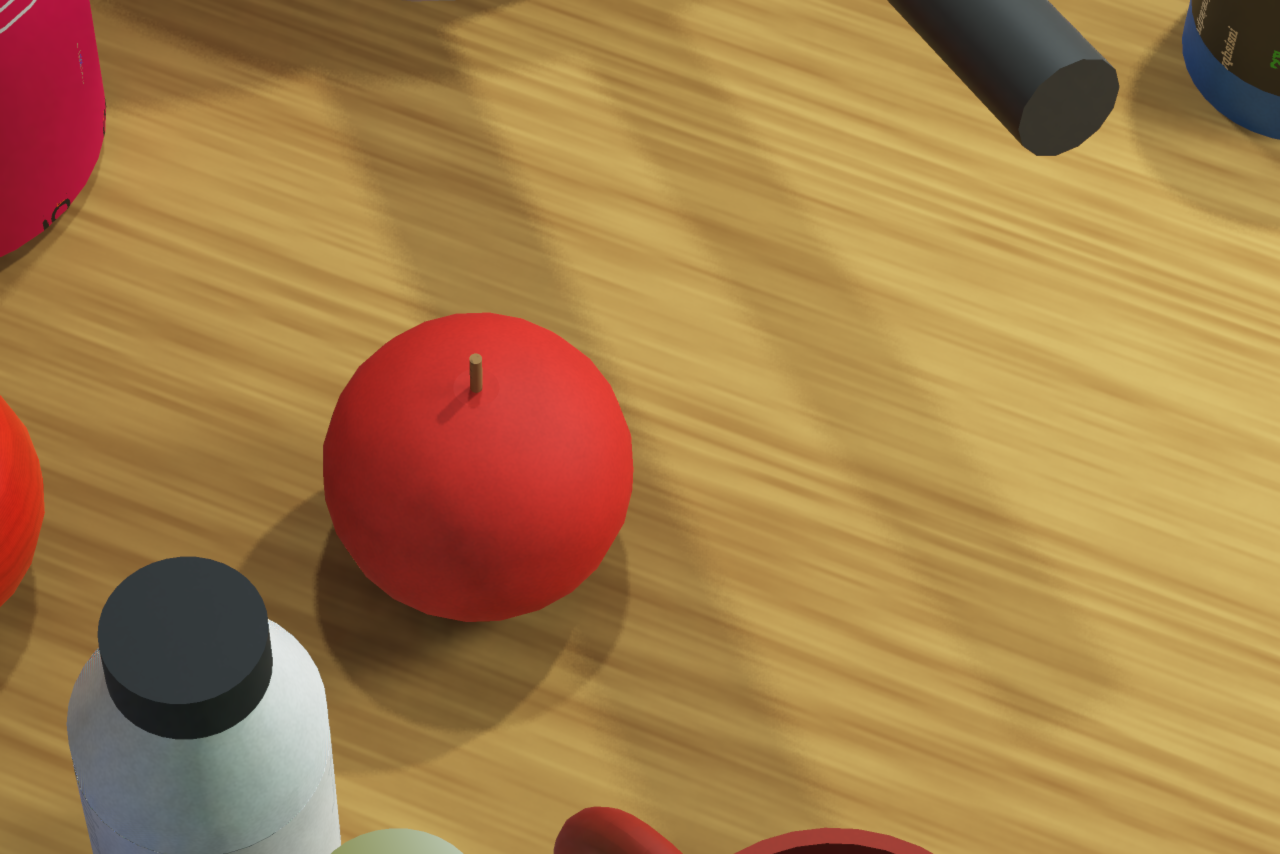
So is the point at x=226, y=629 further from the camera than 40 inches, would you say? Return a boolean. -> False
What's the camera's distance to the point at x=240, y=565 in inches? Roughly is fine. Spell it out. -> Thirty inches
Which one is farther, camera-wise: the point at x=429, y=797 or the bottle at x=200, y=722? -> The point at x=429, y=797
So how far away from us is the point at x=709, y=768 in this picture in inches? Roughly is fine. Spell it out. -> Twenty-nine inches
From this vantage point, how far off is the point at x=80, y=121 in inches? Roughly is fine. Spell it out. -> Thirty-one inches
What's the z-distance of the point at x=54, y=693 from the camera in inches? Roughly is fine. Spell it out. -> Twenty-nine inches
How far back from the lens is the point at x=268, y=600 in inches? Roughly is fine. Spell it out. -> Thirty inches
